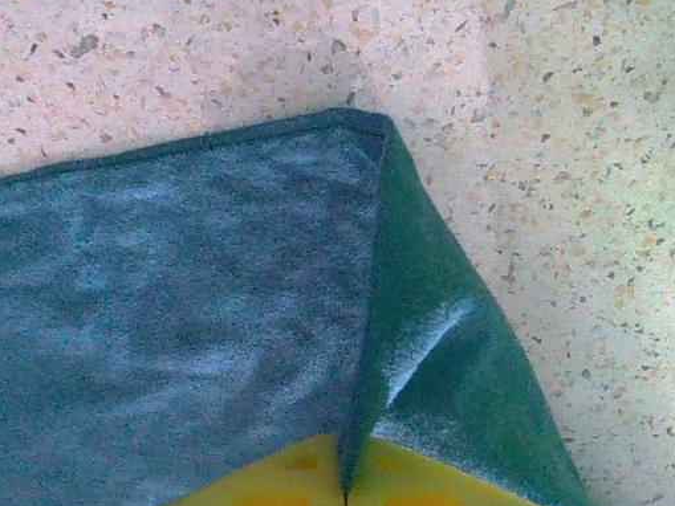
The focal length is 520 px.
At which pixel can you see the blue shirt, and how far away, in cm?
(181, 318), 14.5 cm

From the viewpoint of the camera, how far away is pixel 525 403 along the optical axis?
154 millimetres

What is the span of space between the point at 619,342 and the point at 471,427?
0.179ft

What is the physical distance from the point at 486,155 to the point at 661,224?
57mm

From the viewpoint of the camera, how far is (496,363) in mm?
146

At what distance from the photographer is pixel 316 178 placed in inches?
5.38

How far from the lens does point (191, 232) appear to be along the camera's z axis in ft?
0.453

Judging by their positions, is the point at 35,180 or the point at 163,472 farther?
the point at 163,472

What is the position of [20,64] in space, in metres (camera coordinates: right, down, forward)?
(-0.076, -0.045, 0.124)

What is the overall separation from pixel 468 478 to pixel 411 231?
0.217 ft

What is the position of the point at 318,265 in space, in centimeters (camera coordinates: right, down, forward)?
(-0.5, 0.4, 14.3)

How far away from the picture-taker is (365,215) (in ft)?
0.459

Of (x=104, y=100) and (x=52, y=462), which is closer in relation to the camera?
(x=104, y=100)

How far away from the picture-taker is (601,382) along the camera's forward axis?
161mm

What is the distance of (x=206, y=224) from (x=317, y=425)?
6.9 centimetres

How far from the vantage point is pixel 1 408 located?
0.484 ft

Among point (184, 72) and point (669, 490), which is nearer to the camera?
point (184, 72)

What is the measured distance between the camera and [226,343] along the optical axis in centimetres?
14.8
